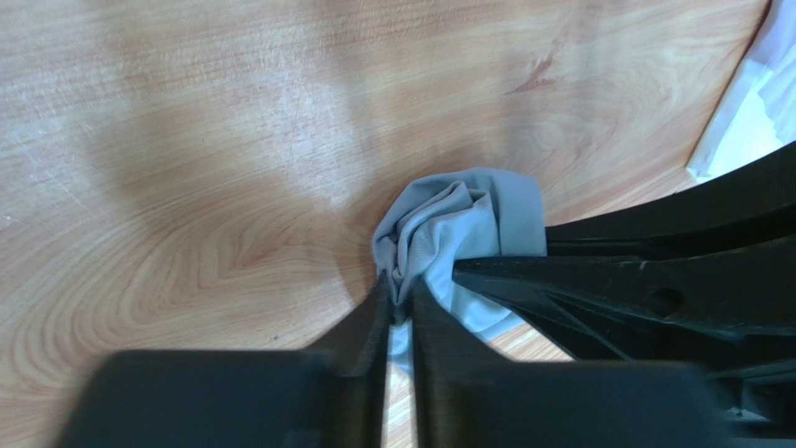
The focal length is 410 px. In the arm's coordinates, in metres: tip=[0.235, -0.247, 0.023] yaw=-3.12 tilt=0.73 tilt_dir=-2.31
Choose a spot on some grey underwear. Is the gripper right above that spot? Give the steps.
Grey underwear: pixel (462, 219)
Spot straight below the gripper: (379, 261)
Error right in the image ≈ 0.019 m
Error up in the image ≈ 0.023 m
Image right, in the arm's axes = (cos(yaw), sin(yaw)) = (cos(-3.12), sin(-3.12)) = (-1.000, -0.022)
Image up, in the arm's axes = (-sin(yaw), cos(yaw)) = (0.022, -1.000)
Move = error right · image right + error up · image up = 0.019 · (-1.000, -0.022) + 0.023 · (0.022, -1.000) = (-0.018, -0.023) m
Target = tip + move = (0.235, -0.247) + (-0.018, -0.023) = (0.217, -0.270) m
Distance to move = √((-0.018)² + (-0.023)²) = 0.029 m
Lined up (within 0.02 m)? 0.029 ≥ 0.02, so no
